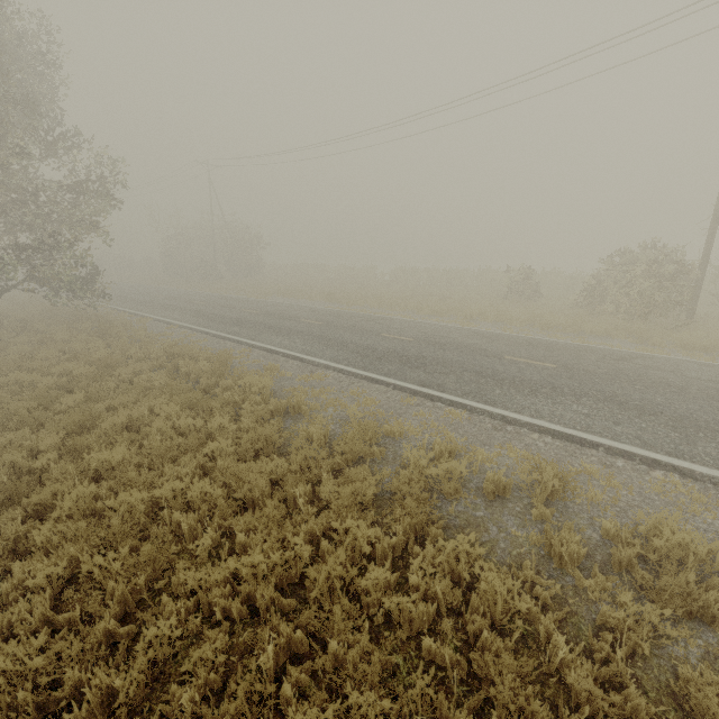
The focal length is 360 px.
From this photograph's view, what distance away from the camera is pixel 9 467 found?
6.58 metres

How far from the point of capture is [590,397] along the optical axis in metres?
8.61

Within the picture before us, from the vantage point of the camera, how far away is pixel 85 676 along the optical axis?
3.38 metres

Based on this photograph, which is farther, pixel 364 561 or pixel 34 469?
pixel 34 469

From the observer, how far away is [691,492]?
573 cm

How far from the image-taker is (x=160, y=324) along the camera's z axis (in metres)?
18.8

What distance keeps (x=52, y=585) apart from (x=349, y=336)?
1125 cm

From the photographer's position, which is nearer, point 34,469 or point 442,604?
point 442,604

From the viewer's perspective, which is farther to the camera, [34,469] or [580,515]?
[34,469]

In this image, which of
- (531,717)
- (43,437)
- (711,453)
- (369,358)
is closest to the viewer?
(531,717)

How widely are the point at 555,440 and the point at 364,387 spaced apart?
4.87 meters

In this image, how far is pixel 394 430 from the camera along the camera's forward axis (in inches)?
292

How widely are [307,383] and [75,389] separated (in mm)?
6543

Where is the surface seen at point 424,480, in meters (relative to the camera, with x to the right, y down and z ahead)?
(1.07, 1.99, 5.93)

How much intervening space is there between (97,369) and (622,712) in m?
14.1

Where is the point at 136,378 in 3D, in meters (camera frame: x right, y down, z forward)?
(-7.03, 0.58, 11.33)

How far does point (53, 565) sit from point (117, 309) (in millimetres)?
22737

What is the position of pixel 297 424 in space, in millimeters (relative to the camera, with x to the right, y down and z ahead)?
(-1427, 1478, 8227)

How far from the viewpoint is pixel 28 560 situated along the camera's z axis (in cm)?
470

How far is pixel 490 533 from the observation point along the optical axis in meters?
5.10

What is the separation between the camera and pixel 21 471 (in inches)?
275

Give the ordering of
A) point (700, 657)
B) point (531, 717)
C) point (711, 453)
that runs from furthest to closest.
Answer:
point (711, 453) > point (700, 657) > point (531, 717)

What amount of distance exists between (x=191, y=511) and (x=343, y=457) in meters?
2.58
